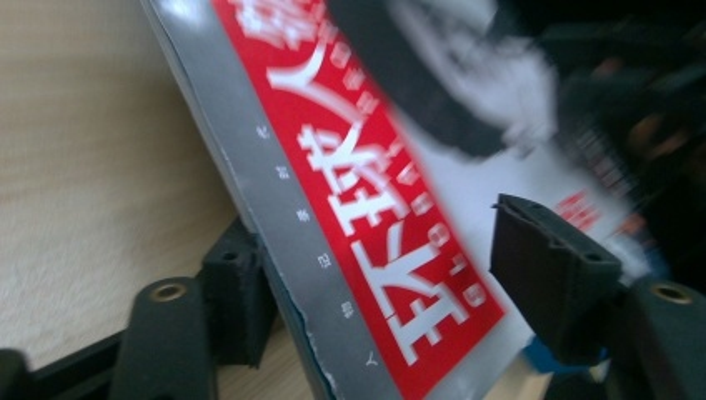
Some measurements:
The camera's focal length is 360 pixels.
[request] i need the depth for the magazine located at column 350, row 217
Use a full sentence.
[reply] The magazine located at column 350, row 217 appears at a camera distance of 3.5 in.
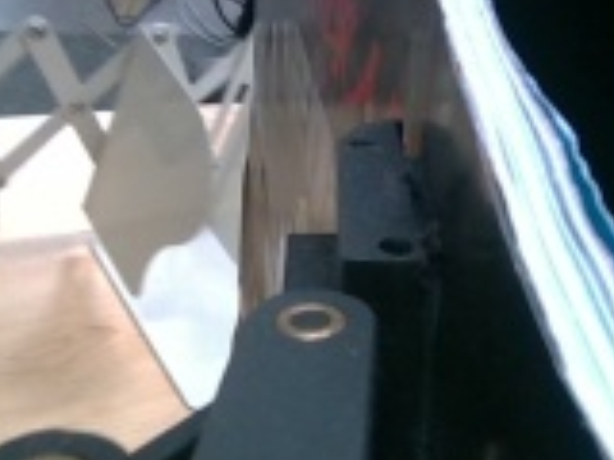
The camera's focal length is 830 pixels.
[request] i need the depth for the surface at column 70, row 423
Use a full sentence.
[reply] The surface at column 70, row 423 appears at a camera distance of 16.9 in.
